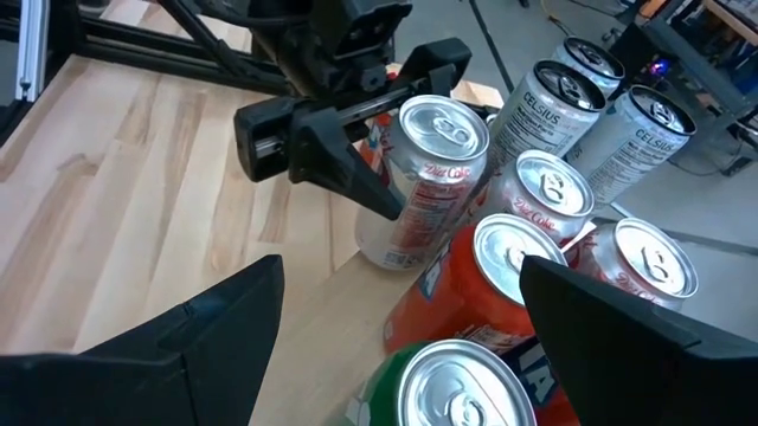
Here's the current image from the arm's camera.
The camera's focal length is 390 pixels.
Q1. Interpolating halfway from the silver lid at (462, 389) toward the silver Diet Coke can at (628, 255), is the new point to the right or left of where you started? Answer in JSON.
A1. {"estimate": "right"}

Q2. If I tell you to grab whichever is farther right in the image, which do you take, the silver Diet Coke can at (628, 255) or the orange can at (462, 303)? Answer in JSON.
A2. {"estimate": "the silver Diet Coke can"}

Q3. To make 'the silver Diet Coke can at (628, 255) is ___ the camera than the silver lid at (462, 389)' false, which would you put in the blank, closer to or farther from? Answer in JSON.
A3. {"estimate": "closer to"}

